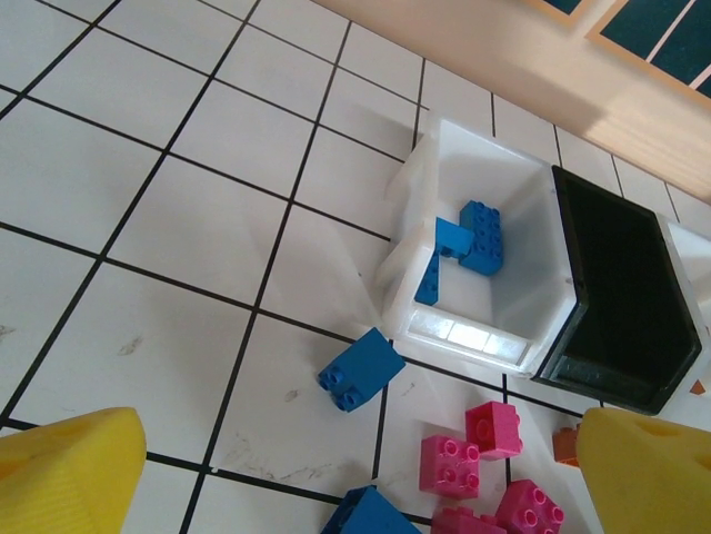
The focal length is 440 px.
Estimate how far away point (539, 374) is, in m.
0.315
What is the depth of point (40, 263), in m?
0.254
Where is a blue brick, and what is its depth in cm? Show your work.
Pixel: (360, 369)
Edges: (331, 397), (391, 345)
Apparent size = √((391 − 331)² + (397 − 345)²) = 79 px
True size ≈ 5.1 cm
Distance from the camera = focal length × true size ÷ apparent size = 440 × 5.1 ÷ 79 = 28.4 cm
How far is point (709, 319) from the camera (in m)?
0.486
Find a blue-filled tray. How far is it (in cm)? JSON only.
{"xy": [461, 334], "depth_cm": 29.8}
